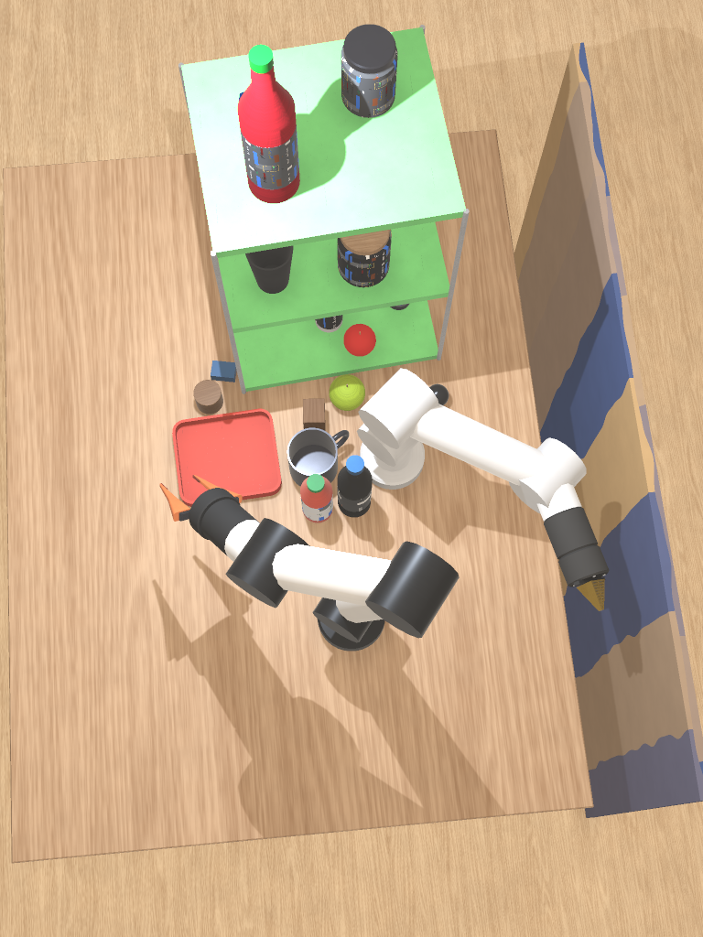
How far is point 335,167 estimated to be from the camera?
184.0cm

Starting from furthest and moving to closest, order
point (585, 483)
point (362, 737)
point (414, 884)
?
point (414, 884)
point (585, 483)
point (362, 737)

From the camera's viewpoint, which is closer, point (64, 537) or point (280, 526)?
point (280, 526)

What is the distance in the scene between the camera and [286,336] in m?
2.354

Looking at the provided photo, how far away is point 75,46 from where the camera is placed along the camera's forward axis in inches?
132.43

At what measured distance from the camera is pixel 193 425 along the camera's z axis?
2.317 meters

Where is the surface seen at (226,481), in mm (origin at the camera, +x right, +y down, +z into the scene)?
(-227, 24, 2285)

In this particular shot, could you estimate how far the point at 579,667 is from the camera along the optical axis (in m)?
2.707

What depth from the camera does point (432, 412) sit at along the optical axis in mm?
2021

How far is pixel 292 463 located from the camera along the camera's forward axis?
2.295 metres

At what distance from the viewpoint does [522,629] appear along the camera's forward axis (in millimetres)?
2211

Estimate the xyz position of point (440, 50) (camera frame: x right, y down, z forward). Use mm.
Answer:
(239, -1119, 3364)

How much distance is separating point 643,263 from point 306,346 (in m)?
1.209

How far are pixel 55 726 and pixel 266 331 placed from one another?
2.647 ft

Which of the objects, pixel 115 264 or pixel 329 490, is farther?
pixel 115 264

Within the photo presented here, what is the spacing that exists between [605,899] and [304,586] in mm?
1370

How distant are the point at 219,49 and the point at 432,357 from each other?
145.4 centimetres
